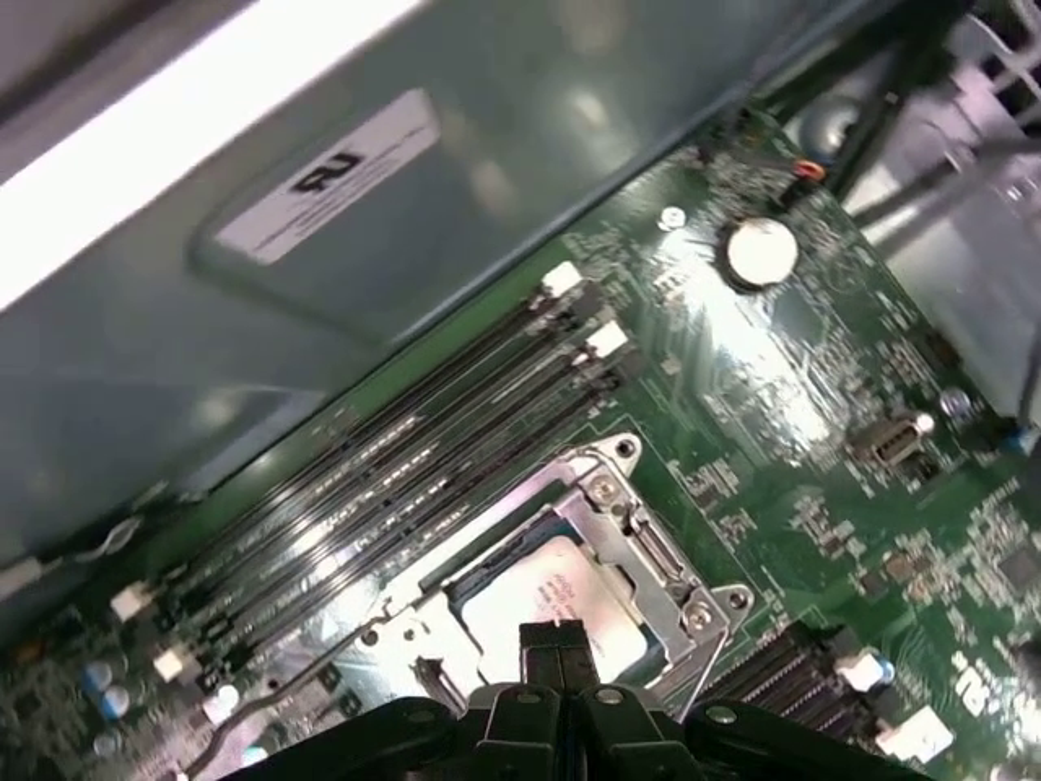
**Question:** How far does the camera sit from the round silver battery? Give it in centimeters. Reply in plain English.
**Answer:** Approximately 18.7 cm.

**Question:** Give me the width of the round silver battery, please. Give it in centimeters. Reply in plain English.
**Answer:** Roughly 2.1 cm.

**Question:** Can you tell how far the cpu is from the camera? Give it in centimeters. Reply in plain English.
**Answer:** Depth: 18.3 cm.

